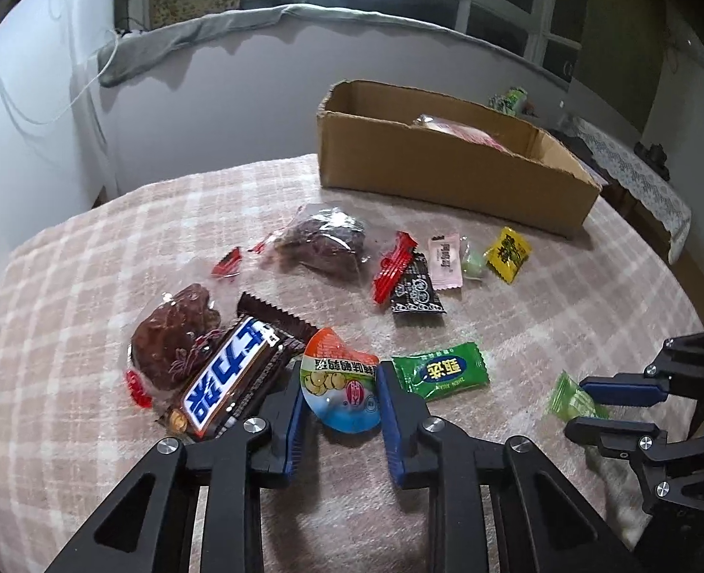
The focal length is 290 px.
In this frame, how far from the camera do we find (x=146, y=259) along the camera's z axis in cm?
16.0

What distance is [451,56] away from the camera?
0.572 metres

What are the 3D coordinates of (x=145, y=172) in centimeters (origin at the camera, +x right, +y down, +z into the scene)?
(-47.6, -26.9, 51.5)

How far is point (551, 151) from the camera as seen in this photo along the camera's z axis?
0.262 metres

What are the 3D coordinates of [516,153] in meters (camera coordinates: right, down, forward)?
(0.218, -0.176, 0.313)

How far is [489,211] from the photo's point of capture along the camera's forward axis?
0.220 m

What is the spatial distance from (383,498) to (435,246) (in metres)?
0.149

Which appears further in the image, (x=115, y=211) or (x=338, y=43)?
(x=338, y=43)

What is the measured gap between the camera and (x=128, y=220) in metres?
0.185

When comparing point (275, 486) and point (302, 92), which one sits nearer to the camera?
point (275, 486)

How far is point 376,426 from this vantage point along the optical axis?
0.111 metres

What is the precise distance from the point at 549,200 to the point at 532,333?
0.407ft

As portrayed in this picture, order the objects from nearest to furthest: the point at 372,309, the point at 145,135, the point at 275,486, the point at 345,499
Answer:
the point at 275,486, the point at 345,499, the point at 372,309, the point at 145,135

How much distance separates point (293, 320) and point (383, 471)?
0.249 feet

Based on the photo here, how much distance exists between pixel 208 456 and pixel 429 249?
0.168 m

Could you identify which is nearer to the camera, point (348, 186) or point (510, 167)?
point (510, 167)

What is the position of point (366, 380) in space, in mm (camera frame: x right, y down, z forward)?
(6, 35, 107)

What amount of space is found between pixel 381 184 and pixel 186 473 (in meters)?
0.216

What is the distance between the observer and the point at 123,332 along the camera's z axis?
0.410 ft

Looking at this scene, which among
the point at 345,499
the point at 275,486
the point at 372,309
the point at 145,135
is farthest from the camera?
the point at 145,135

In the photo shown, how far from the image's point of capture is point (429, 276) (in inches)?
6.32

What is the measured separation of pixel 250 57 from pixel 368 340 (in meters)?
0.620

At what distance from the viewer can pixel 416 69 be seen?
585mm
